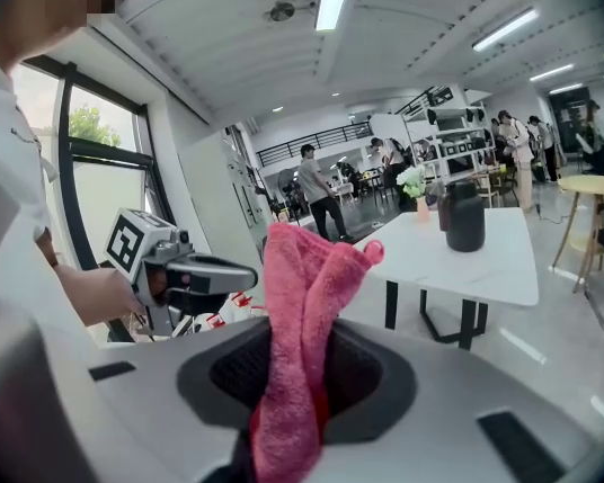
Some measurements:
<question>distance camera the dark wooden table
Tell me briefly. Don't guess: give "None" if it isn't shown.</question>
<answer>None</answer>
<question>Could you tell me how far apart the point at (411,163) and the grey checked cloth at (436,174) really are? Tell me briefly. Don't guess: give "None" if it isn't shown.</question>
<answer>None</answer>
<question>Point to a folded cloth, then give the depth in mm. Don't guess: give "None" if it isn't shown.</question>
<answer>(303,328), 95 mm</answer>
